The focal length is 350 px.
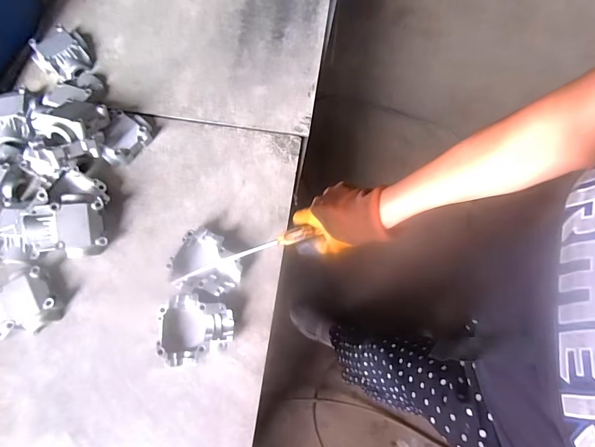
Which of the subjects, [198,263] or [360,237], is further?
[198,263]

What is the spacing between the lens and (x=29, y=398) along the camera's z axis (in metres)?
0.688

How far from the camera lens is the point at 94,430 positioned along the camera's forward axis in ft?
2.198

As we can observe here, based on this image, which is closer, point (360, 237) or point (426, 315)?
point (360, 237)

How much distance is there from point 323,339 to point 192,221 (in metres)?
0.598

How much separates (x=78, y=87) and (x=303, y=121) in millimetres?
582

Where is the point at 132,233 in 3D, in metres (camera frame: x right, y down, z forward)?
(-0.377, 0.022, 0.792)

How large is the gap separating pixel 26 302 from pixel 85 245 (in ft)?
0.526

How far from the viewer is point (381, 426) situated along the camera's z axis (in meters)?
1.094

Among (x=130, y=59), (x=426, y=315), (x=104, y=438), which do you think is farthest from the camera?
(x=426, y=315)

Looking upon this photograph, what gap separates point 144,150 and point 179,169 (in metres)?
0.105

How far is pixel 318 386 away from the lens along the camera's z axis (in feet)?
3.571

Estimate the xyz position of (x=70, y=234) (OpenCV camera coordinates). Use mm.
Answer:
(-475, 22, 721)

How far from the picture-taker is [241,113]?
2.957ft

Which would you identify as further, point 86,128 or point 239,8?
point 239,8

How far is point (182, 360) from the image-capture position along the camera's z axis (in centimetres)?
69.5

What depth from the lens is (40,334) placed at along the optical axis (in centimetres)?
72.2

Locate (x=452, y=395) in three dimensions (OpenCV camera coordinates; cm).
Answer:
(21.5, 23.7, 48.6)

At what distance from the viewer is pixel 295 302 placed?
1186 mm

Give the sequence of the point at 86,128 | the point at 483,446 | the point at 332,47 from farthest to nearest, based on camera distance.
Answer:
the point at 332,47, the point at 86,128, the point at 483,446

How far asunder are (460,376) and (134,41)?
43.81 inches

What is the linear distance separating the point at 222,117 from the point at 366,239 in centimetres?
60.8

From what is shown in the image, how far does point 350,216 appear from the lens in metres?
0.450
